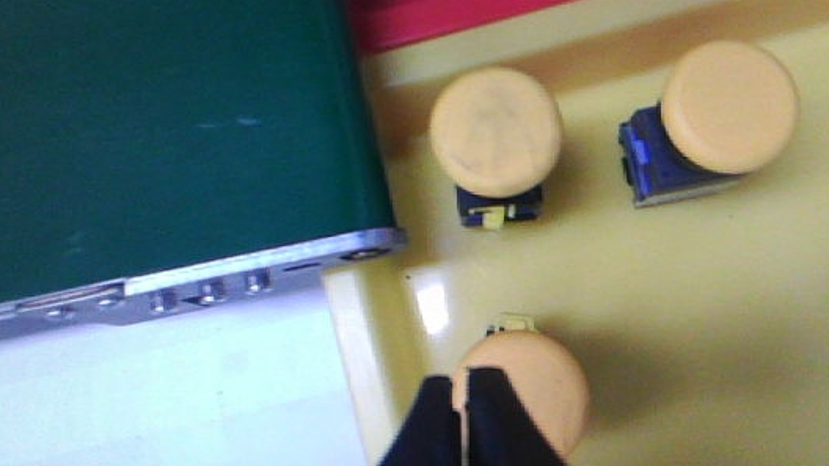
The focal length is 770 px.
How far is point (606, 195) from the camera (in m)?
0.291
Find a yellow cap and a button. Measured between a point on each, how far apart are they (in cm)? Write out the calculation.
Yellow cap: at (729, 102), depth: about 21.8 cm
Button: at (540, 366), depth: about 21.0 cm
Difference in the image plane: about 9.0 cm
Depth difference = 21.8 - 21.0 = 0.8 cm
Straight-line distance = sqrt(difference in the image plane^2 + depth difference^2) = sqrt(9.0^2 + 0.8^2) = 9.0 cm
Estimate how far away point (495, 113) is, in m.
0.219
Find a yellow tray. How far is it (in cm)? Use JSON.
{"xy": [763, 330], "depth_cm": 28.2}
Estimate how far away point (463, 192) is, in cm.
25.8
